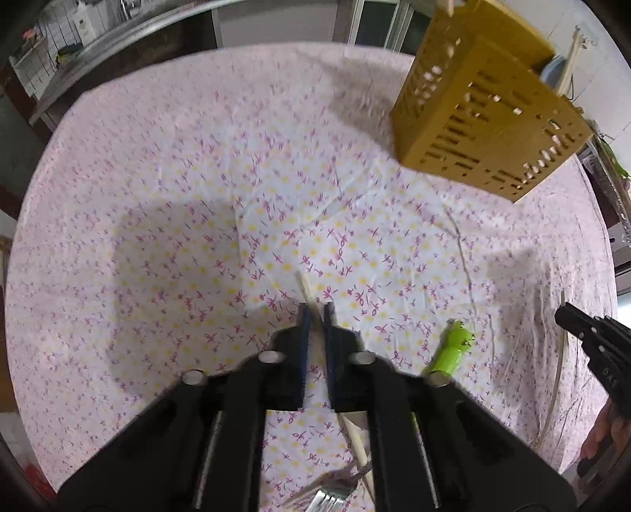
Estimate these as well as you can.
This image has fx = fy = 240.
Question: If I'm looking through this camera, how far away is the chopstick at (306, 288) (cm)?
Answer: 14.8 cm

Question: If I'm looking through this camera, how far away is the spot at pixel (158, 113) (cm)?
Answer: 17.9 cm

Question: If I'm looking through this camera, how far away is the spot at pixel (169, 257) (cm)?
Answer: 14.2 cm

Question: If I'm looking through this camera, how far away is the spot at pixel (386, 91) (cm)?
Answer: 21.3 cm

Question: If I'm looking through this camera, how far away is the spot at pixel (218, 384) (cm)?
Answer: 6.9 cm

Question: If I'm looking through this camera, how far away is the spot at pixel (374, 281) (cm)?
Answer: 15.4 cm

